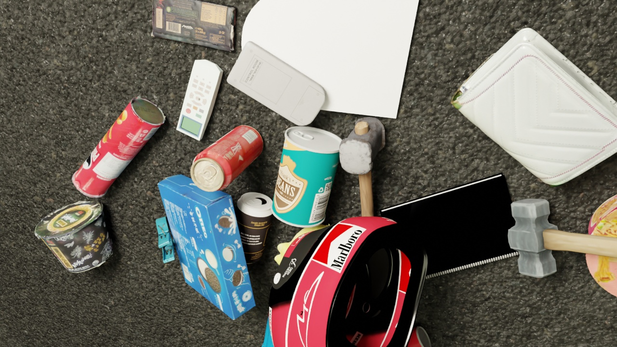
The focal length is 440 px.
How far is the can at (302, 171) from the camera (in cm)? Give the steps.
Edge pixels: (315, 127), (297, 227)
Actual size across the view: about 17.4 cm
Apparent size = sqrt((315 - 297)^2 + (227 - 127)^2) = 102 px
Depth = focal length * actual size / apparent size = 440 * 17.4 / 102 = 75.1 cm
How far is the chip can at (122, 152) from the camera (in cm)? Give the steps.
Edge pixels: (153, 103), (80, 192)
Actual size across the view: about 22.5 cm
Apparent size = sqrt((153 - 80)^2 + (192 - 103)^2) = 115 px
Depth = focal length * actual size / apparent size = 440 * 22.5 / 115 = 86.1 cm
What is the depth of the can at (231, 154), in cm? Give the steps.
Edge pixels: (196, 185), (255, 129)
Actual size across the view: about 13.7 cm
Apparent size = sqrt((255 - 196)^2 + (185 - 129)^2) = 81 px
Depth = focal length * actual size / apparent size = 440 * 13.7 / 81 = 74.4 cm
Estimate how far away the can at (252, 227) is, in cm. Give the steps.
Edge pixels: (252, 192), (252, 263)
Actual size across the view: about 13.7 cm
Apparent size = 263 - 192 = 71 px
Depth = focal length * actual size / apparent size = 440 * 13.7 / 71 = 84.9 cm
